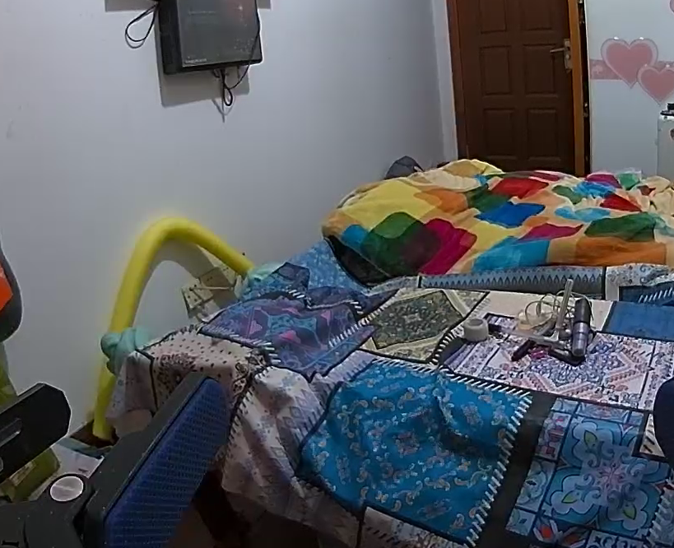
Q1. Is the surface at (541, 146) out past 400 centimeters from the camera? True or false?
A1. false

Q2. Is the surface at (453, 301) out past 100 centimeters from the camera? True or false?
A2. false

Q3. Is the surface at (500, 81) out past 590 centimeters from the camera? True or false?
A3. false

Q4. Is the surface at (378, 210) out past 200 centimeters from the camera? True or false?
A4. false

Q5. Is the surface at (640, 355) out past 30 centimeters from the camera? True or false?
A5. true

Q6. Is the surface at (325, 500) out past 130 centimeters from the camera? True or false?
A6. false

